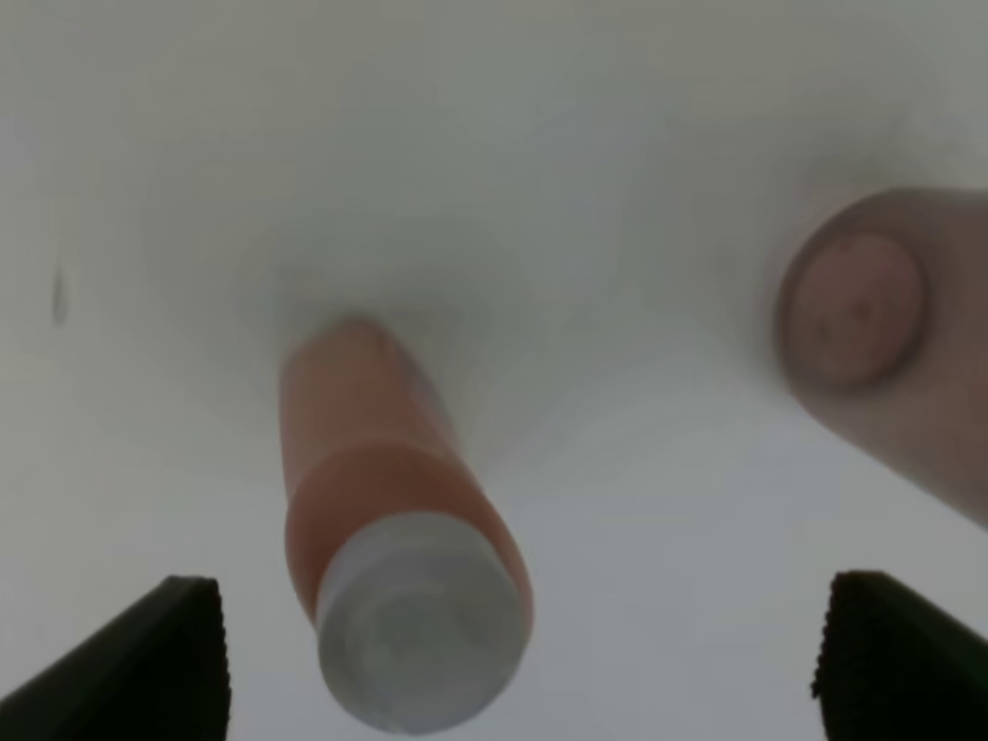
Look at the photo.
<question>State the gripper-frame displacement from the fingertips to the pink bottle at (372, 463). Report lengths in centimetres. Positive means right and down and forward.</question>
<answer>-2.3, -1.0, 2.0</answer>
<question>State the gripper-frame displacement from the fingertips to the mauve cup at (865, 326). Report lengths in centimetres. Positive means right and down and forward.</question>
<answer>7.6, -0.5, 9.2</answer>
